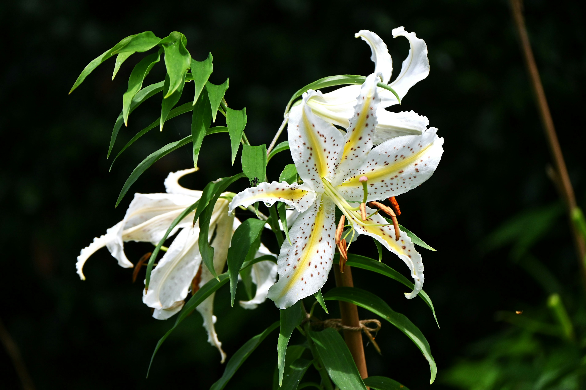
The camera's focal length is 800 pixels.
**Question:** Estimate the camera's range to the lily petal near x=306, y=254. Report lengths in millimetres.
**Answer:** 656 millimeters

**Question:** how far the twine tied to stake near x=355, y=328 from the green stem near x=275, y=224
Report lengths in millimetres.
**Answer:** 122 millimeters

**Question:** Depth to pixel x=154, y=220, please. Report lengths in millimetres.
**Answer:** 762 millimeters

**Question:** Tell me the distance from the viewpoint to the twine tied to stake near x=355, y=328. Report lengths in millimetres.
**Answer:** 732 millimeters

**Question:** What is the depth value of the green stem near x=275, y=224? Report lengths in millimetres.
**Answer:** 713 millimeters

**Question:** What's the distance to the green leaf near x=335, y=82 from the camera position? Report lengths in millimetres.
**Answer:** 693 millimeters

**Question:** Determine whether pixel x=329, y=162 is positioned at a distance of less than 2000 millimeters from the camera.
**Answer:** yes

